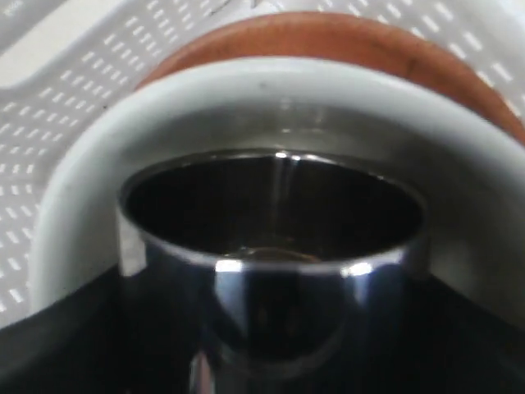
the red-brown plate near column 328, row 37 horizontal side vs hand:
Right.
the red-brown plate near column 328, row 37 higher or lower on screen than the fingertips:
Higher.
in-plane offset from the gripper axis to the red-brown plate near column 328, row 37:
Right 0.7 inches / up 2.8 inches.
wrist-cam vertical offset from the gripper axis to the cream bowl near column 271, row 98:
Up 2.4 inches.
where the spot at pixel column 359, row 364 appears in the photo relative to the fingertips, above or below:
Below.
